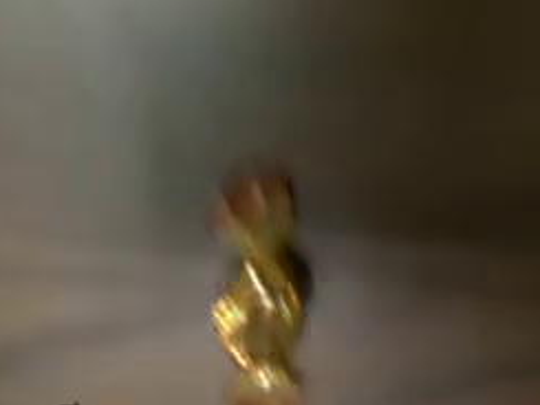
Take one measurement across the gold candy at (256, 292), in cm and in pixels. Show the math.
Physical span ~ 2.0 cm
Opposite edges: (222, 291), (310, 295)
Span in pixels = sqrt((310 - 222)**2 + (295 - 291)**2) = 88 px
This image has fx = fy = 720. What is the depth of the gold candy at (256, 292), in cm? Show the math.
Depth = focal length * physical span / span in pixels = 720 * 2.0 / 88 = 16.4 cm
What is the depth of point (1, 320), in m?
0.170
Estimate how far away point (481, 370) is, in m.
0.175
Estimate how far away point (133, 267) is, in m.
0.166
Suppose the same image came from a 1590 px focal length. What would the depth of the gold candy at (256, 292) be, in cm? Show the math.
Depth = focal length * physical span / span in pixels = 1590 * 2.0 / 88 = 36.1 cm
